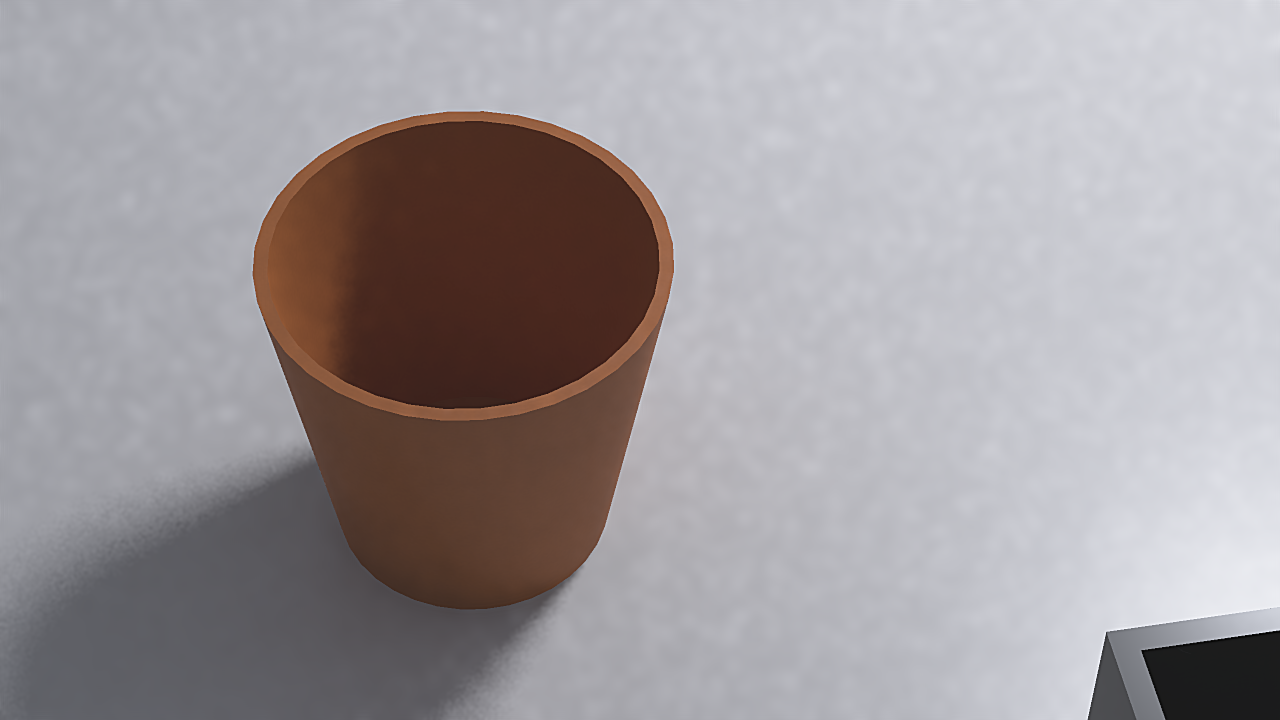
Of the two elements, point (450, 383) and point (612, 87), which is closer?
point (450, 383)

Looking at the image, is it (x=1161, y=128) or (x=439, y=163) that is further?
(x=1161, y=128)

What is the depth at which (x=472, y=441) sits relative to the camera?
0.624 metres

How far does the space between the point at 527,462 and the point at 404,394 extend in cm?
8.4

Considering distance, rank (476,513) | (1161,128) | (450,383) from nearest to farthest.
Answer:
(476,513) → (450,383) → (1161,128)

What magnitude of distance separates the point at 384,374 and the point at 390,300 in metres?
0.020

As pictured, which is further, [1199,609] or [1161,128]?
[1161,128]

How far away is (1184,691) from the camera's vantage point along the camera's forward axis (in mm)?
602

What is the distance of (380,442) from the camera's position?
0.630 metres

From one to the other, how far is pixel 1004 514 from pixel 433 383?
0.434 feet

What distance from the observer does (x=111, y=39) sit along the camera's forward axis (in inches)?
31.55

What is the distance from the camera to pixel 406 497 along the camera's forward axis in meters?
0.647

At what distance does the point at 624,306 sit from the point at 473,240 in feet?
0.132

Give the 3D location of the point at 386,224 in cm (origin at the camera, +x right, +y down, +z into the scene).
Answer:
(-5.5, -2.9, 68.2)

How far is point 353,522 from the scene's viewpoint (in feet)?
2.210

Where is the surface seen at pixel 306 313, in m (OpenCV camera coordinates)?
(-0.071, -0.010, 0.670)

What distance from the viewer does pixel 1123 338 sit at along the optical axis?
0.740 metres

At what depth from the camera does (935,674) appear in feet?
2.217

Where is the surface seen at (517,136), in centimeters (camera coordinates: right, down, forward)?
(-2.6, -4.8, 67.2)

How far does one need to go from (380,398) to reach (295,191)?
0.060 metres

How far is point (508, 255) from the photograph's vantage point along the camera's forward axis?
0.693 meters

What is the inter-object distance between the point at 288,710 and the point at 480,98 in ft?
0.619

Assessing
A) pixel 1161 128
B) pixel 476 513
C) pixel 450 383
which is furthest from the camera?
pixel 1161 128
